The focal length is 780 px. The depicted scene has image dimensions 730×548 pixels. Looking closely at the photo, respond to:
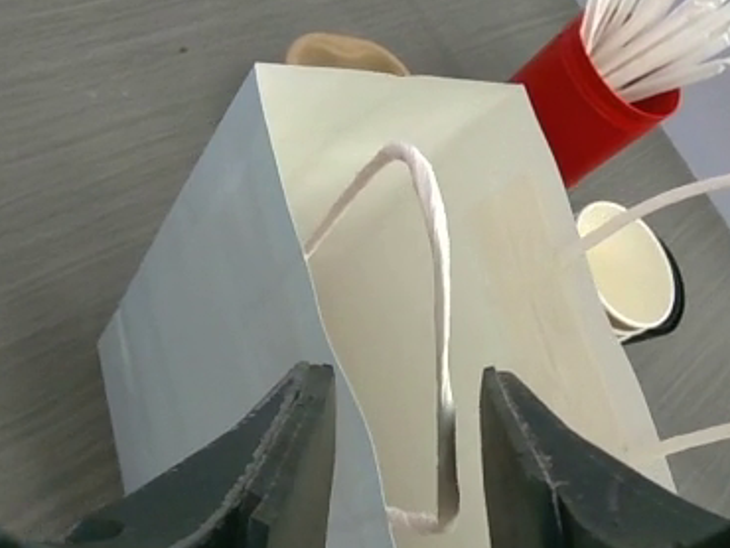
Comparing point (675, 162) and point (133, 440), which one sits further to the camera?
point (675, 162)

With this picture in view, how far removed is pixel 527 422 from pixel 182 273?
22.6cm

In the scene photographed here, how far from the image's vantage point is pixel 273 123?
0.26 meters

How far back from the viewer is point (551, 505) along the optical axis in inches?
3.13

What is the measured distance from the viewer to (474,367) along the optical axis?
0.33 meters

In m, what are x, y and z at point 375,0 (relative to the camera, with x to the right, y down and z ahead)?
(0.010, -0.244, 0.697)

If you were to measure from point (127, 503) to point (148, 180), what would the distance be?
0.45 metres

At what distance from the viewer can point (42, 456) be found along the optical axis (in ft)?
1.37

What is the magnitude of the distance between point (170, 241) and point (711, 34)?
0.45 meters

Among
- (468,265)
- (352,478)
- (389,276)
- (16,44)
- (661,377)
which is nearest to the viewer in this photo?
(352,478)

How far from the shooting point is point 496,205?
30.7 cm

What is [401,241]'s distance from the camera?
13.54 inches

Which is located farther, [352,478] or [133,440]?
[133,440]

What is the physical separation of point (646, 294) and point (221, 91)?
0.33m

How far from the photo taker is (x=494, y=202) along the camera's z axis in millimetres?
307

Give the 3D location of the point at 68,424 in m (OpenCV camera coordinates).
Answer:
(-0.160, 0.082, 0.429)

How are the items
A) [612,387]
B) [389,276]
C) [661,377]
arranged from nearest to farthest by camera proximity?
[612,387] → [389,276] → [661,377]

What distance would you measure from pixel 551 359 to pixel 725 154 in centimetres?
66.0

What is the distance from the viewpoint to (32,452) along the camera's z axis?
0.42 m

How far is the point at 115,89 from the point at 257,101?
323 millimetres

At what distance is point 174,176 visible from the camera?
0.53 m

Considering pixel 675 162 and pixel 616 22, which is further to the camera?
pixel 675 162

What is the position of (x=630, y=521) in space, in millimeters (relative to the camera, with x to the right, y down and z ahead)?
(26, 24, 73)
